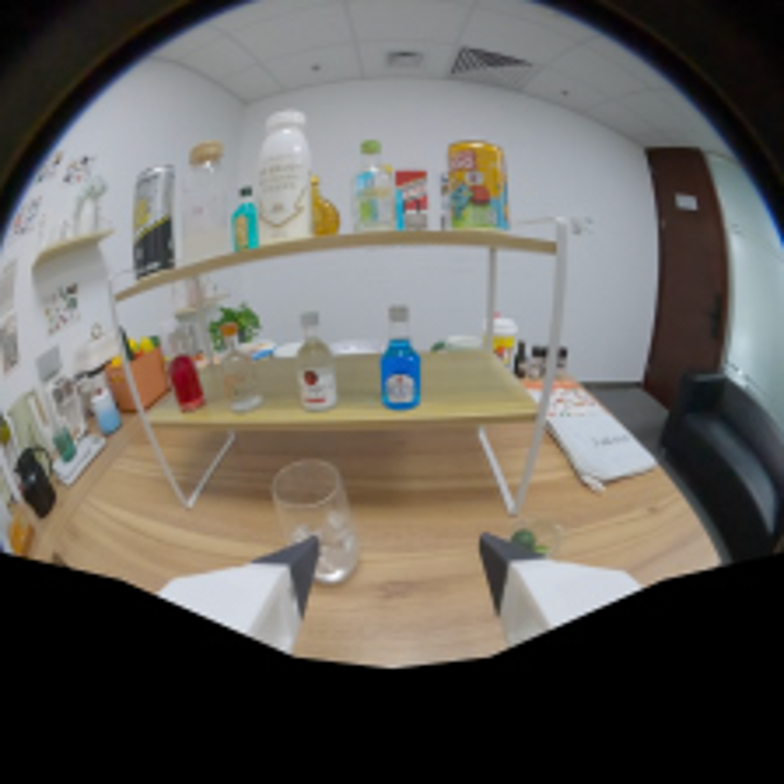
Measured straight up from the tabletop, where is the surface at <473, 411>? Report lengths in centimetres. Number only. 16
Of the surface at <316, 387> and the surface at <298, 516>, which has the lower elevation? surface at <298, 516>
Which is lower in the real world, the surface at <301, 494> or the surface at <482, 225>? surface at <301, 494>
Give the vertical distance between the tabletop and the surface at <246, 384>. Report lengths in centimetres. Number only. 19
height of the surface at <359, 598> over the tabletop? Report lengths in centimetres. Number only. 0
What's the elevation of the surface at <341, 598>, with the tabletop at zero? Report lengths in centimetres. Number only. 0
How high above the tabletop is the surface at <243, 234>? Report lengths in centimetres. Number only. 36
